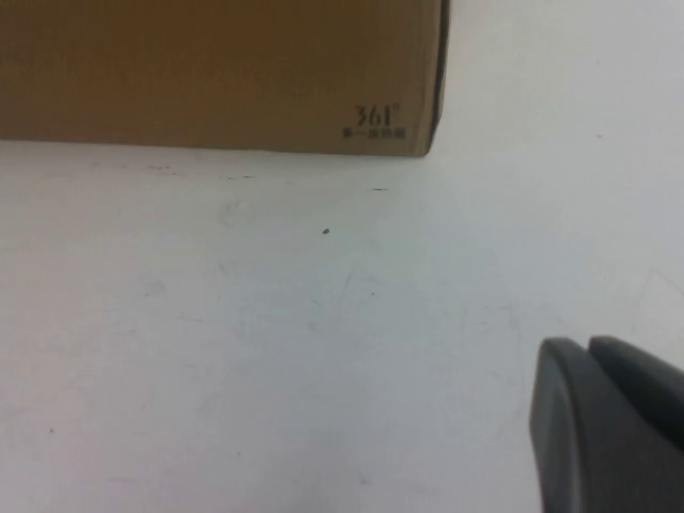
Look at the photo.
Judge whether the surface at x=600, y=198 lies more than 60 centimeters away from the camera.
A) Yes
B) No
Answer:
B) No
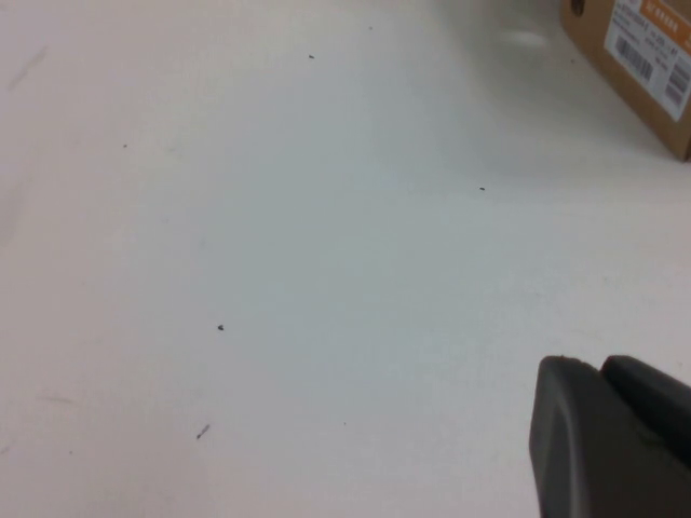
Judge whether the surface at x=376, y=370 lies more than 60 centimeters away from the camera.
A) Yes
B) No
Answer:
B) No
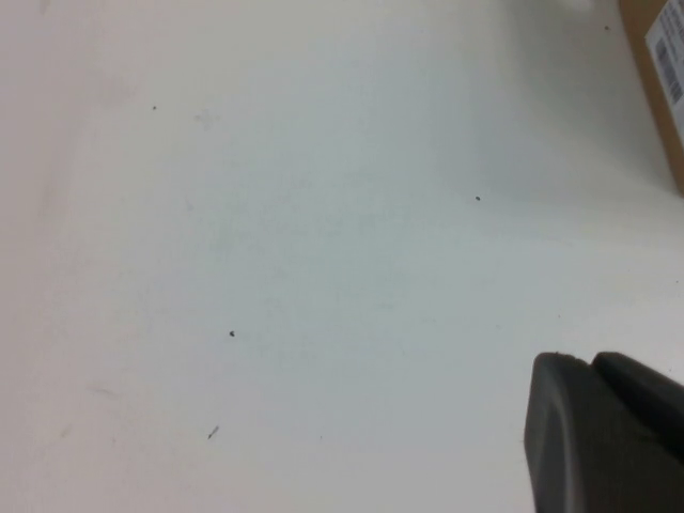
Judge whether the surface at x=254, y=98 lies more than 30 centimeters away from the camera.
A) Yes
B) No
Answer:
A) Yes
